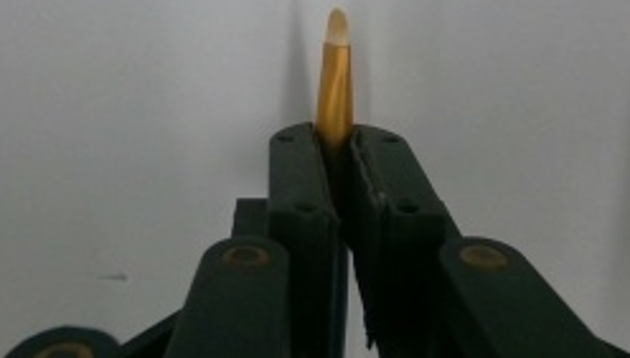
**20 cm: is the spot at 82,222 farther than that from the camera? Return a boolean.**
false

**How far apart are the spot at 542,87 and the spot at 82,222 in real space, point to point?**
9.8 cm

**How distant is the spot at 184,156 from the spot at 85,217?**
2.6 cm

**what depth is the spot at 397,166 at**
8.2 cm

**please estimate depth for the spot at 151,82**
10.6 cm

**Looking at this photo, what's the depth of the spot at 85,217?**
11.6 cm

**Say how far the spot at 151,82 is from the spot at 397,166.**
5.3 cm

